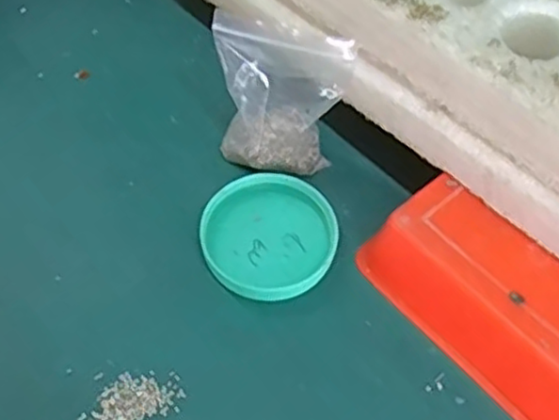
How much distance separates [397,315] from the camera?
0.330m

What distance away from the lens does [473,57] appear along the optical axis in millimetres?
279

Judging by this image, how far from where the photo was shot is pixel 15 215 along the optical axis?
0.359 metres

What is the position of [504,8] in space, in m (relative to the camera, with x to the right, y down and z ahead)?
(0.097, -0.087, 0.292)

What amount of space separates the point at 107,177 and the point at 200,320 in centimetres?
10.4

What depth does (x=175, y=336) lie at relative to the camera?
12.56 inches

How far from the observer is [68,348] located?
31.6 cm

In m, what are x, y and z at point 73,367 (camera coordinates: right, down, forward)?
(-0.093, 0.071, 0.311)

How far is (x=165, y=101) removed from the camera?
15.83 inches

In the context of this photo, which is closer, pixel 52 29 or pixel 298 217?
pixel 298 217

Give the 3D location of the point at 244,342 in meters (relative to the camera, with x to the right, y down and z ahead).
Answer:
(-0.016, 0.061, 0.320)

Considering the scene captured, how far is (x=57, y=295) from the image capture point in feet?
1.085

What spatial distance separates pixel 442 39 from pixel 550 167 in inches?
2.69

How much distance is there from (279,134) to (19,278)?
0.493ft

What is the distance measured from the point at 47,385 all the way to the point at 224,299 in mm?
88

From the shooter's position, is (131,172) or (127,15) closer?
(131,172)

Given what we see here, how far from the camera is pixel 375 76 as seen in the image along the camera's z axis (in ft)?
1.070

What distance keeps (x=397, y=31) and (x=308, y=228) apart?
0.108 meters

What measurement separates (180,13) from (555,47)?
25.1 centimetres

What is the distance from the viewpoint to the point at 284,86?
1.157 ft

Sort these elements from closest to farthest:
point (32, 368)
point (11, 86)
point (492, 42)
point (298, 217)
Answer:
point (492, 42), point (32, 368), point (298, 217), point (11, 86)

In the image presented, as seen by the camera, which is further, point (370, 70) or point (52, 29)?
point (52, 29)

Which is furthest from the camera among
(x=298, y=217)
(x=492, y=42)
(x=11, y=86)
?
(x=11, y=86)
